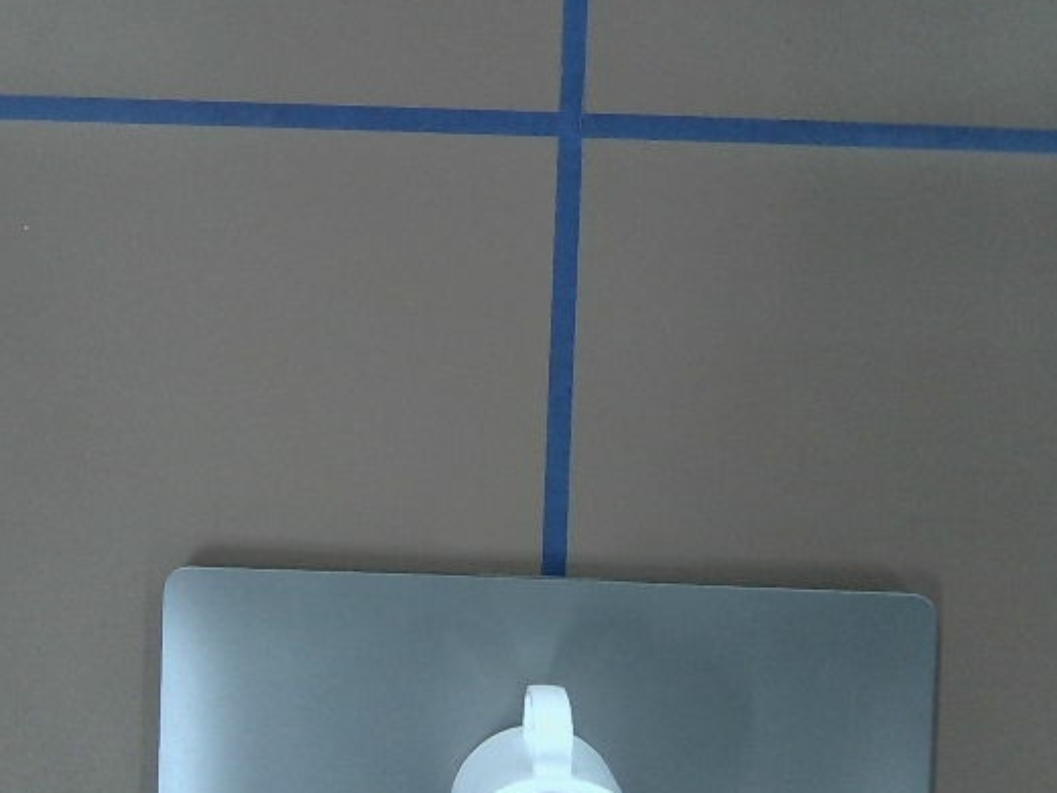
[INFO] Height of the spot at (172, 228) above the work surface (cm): 0.0
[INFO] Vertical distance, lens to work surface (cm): 38.2
